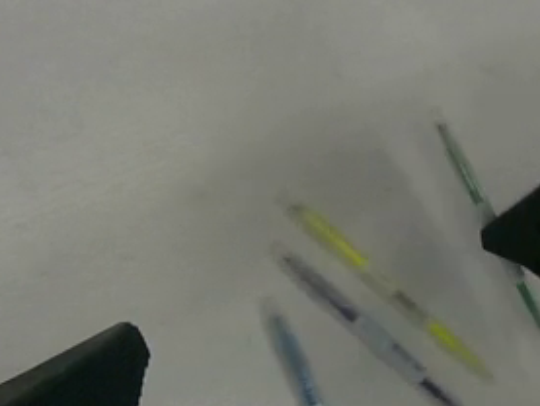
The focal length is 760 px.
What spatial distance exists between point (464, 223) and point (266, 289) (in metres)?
0.13

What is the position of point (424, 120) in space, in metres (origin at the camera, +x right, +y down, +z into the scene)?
(0.088, -0.047, 0.426)

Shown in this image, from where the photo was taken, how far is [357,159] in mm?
401

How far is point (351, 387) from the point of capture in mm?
368

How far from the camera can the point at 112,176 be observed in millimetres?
344

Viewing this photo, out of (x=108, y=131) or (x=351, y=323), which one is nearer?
(x=108, y=131)

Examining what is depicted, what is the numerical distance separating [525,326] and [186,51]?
9.44 inches

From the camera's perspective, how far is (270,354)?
354 mm

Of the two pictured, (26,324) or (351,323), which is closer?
(26,324)

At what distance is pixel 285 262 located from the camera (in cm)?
36.8

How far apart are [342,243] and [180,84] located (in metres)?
0.11

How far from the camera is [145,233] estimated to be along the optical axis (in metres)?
0.34

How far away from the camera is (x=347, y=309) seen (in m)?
0.38

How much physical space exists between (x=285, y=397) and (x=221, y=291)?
0.06 meters

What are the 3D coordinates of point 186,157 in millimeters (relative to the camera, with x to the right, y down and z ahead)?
(-37, -20, 360)

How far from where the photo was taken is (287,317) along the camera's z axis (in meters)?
0.36

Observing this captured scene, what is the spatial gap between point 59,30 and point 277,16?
108 millimetres

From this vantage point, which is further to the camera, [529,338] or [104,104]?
[529,338]

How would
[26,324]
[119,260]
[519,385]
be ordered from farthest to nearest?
[519,385] → [119,260] → [26,324]

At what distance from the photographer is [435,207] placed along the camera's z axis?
1.363 feet

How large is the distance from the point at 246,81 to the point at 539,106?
0.20 m

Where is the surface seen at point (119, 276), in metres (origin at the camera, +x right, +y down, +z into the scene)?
(-0.062, 0.031, 0.335)

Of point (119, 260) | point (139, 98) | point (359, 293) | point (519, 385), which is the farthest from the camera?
point (519, 385)
